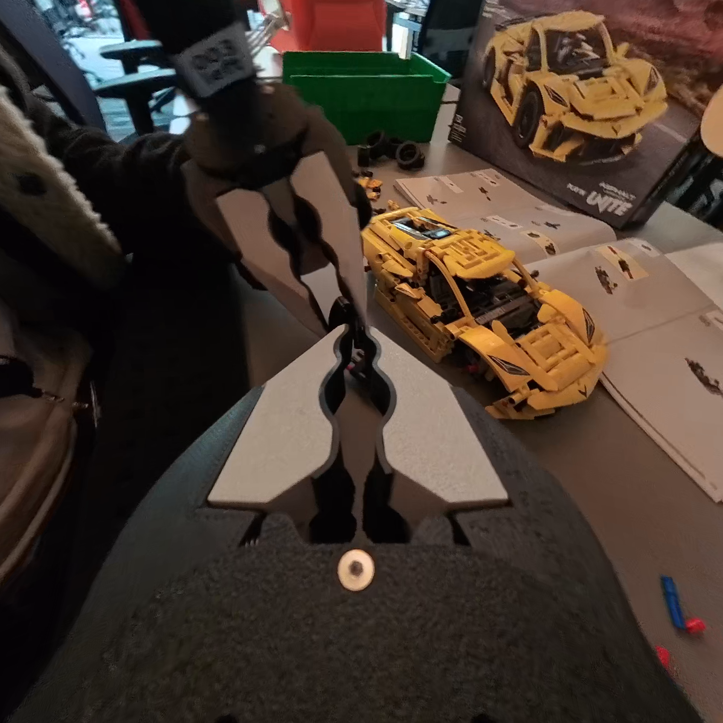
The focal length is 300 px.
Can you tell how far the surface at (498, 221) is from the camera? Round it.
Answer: 42 centimeters
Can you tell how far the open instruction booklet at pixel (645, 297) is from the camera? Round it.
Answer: 32 centimeters
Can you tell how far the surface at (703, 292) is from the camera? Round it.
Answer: 33 centimeters
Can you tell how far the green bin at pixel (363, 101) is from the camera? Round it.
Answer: 53 centimeters
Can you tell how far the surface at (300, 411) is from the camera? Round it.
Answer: 9 centimeters
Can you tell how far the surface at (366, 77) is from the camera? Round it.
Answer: 50 centimeters
